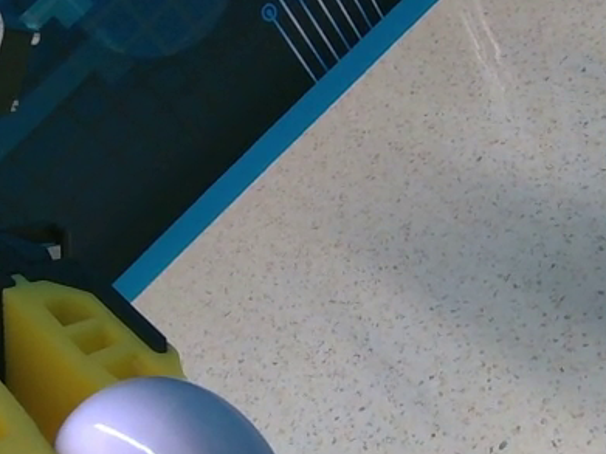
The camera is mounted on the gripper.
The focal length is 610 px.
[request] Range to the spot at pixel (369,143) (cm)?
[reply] 57.1 centimetres
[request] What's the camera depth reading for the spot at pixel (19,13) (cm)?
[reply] 56.0 centimetres
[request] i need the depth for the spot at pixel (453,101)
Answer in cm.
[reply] 54.2 centimetres
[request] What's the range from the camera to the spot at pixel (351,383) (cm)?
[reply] 40.0 centimetres
